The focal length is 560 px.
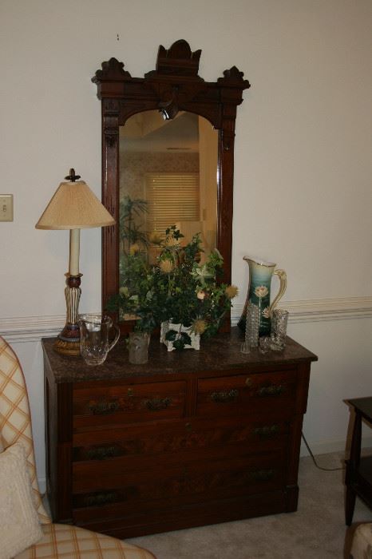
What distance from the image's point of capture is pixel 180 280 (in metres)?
2.28

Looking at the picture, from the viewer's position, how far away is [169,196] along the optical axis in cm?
244

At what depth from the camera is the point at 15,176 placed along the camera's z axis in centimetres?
229

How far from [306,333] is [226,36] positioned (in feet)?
4.84

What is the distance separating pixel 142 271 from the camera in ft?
7.76

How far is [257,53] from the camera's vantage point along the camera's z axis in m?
2.53

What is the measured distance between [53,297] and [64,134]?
2.25ft

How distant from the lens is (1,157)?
7.40 feet

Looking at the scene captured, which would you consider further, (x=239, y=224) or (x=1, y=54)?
(x=239, y=224)

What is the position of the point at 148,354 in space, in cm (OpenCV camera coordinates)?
(-15, 30, 228)

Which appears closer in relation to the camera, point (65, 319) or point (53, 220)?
point (53, 220)

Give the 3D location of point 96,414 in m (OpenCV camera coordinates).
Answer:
(-0.34, 0.51, 2.15)

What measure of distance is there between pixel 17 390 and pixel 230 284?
44.8 inches

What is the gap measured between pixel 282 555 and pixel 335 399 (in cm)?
98

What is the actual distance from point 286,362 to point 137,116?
1.20 meters

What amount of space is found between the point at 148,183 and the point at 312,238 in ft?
2.94

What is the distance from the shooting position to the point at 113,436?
2.19 metres

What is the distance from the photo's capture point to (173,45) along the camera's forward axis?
7.54 feet

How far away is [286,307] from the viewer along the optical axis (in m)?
2.81

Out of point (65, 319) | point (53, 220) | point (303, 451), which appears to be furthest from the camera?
point (303, 451)

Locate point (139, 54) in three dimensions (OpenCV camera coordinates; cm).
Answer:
(-19, -94, 236)

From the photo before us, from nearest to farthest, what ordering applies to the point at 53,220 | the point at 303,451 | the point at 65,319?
the point at 53,220, the point at 65,319, the point at 303,451
